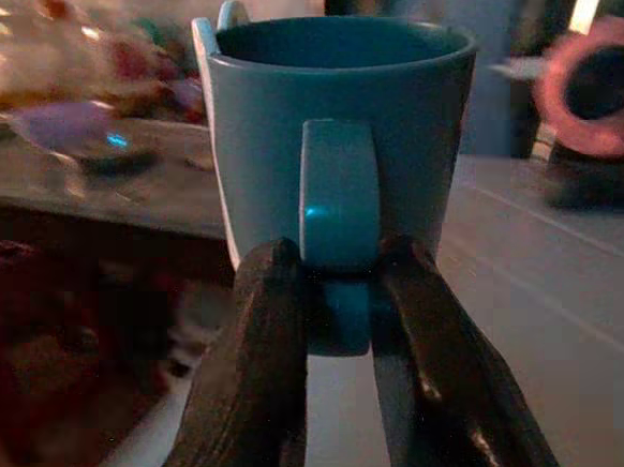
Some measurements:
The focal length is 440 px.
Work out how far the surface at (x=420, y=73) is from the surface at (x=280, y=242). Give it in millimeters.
About 50 mm
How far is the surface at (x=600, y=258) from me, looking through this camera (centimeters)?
About 35.1 cm
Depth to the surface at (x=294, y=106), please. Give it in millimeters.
About 97 mm
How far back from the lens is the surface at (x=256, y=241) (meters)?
About 0.122 m
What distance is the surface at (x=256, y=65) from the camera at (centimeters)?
About 9.9 cm
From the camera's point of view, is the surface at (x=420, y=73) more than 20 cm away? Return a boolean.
False
